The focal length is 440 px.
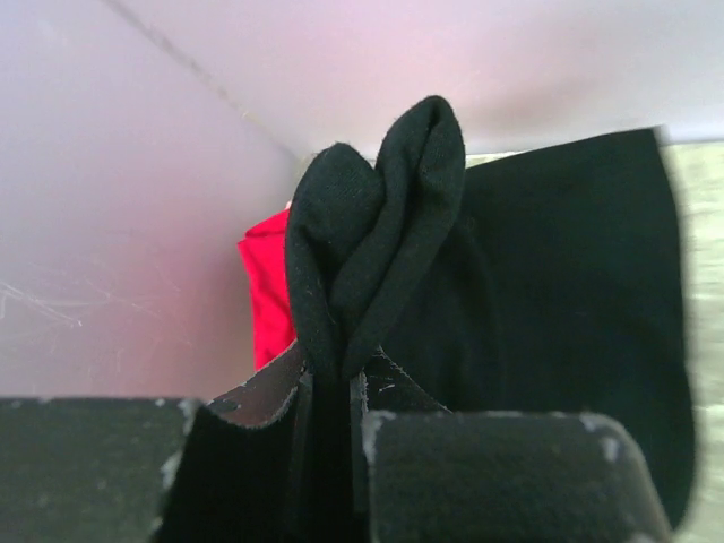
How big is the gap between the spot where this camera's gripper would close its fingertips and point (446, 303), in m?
0.131

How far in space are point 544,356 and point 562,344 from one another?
0.54 inches

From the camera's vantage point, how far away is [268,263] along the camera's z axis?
0.294 meters

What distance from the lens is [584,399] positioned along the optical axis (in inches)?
10.32

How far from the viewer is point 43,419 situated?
33mm

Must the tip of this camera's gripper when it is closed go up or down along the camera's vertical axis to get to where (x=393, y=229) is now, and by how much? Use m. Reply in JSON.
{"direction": "up", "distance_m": 0.029}

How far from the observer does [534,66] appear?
0.243 metres

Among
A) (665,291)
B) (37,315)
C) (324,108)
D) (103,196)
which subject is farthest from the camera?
(324,108)

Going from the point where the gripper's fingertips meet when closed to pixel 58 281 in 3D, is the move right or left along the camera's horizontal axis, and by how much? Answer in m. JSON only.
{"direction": "left", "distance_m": 0.136}

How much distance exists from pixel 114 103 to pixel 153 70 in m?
0.037

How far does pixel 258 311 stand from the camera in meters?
0.300

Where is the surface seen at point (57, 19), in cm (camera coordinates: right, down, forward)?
(-13.9, -11.7, 20.2)

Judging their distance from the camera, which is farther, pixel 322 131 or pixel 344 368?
pixel 322 131

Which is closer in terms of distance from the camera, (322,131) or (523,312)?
(523,312)

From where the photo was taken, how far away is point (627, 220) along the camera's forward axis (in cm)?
27.8

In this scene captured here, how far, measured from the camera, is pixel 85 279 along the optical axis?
0.714 ft

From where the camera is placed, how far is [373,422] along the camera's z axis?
0.111 ft

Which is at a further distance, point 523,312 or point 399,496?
point 523,312

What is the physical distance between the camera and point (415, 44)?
0.776 feet

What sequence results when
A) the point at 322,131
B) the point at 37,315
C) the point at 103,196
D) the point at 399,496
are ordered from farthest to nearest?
the point at 322,131, the point at 103,196, the point at 37,315, the point at 399,496

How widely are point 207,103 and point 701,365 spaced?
359 mm

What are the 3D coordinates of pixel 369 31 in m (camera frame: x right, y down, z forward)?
(0.005, -0.127, 0.230)

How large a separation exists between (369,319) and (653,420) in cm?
24.4

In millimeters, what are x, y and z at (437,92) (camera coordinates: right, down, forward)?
(49, -116, 280)

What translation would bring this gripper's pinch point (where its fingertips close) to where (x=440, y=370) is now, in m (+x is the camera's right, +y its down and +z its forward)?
(0.052, 0.038, 0.107)

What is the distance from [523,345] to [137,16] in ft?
0.948

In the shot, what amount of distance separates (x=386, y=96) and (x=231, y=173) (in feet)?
0.405
